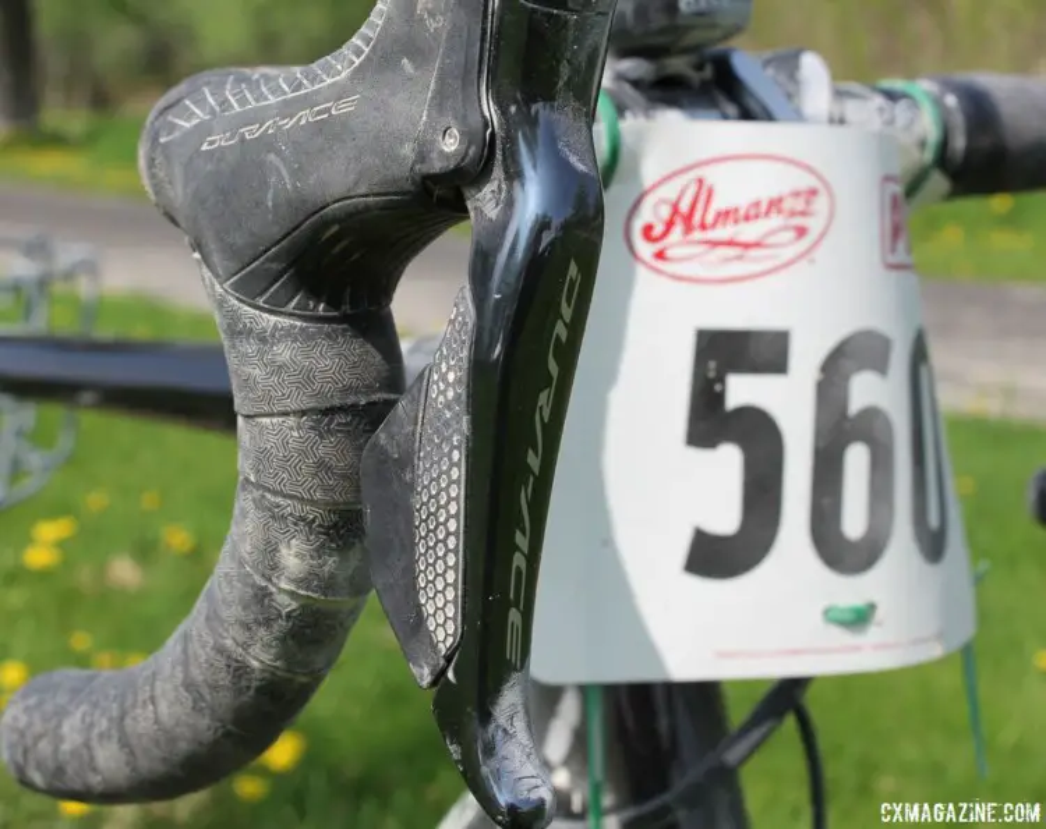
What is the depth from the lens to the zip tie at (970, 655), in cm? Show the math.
Edges: (983, 559), (979, 775)
True size across the line of sight ≈ 5.8 cm
Size in pixels = √((983 - 979)² + (775 - 559)²) = 216 px
Focal length ≈ 3630 px
Distance = focal length × true size / size in pixels = 3630 × 5.8 / 216 = 97.5 cm
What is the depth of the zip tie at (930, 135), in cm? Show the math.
Edges: (885, 79), (919, 202)
True size across the line of sight ≈ 3.4 cm
Size in pixels = √((919 - 885)² + (202 - 79)²) = 128 px
Distance = focal length × true size / size in pixels = 3630 × 3.4 / 128 = 96.4 cm
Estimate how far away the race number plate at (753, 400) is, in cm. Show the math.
Edges: (753, 124), (753, 679)
True size across the line of sight ≈ 13.6 cm
Size in pixels = 679 - 124 = 555 px
Distance = focal length × true size / size in pixels = 3630 × 13.6 / 555 = 89.0 cm
